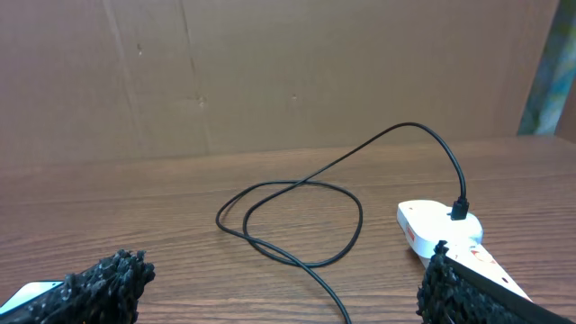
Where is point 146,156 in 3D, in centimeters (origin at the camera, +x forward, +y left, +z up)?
(64.6, 30.9, 1.0)

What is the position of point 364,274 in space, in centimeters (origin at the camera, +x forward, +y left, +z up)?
(31.3, -8.5, -12.3)

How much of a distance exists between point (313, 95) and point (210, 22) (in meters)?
0.24

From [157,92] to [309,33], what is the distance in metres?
0.32

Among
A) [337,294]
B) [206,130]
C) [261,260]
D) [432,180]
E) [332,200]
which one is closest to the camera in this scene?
[337,294]

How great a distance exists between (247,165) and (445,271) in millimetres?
506

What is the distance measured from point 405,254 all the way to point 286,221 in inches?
6.11

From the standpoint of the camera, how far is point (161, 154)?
0.64 metres

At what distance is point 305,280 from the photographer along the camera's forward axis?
0.31m

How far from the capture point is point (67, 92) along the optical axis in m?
0.59

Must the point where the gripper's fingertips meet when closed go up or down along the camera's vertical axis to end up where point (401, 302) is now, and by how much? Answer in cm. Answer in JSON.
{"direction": "down", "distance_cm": 10.2}

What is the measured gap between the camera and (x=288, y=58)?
1.823 ft

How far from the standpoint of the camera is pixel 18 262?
0.37 metres

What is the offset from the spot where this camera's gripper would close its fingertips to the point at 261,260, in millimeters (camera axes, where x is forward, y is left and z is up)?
(249, 28, -82)

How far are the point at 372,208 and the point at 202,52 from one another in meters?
0.42

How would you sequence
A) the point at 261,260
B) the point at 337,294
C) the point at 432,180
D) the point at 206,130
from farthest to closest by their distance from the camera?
1. the point at 206,130
2. the point at 432,180
3. the point at 261,260
4. the point at 337,294

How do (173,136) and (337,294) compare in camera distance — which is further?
(173,136)

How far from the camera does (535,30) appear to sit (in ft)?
1.73

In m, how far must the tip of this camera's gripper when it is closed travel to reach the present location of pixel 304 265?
0.23

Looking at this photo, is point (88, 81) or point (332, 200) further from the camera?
point (88, 81)

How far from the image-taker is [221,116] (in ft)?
1.98

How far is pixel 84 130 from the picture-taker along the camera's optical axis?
0.62 m

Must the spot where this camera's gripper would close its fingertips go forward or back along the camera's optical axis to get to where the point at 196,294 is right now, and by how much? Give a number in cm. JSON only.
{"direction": "forward", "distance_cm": 21.2}

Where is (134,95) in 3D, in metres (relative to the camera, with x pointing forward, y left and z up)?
(0.591, 0.307, 0.132)

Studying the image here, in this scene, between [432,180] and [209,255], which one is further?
[432,180]

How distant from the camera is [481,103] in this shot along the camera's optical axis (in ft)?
1.91

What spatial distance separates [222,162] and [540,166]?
1.862 ft
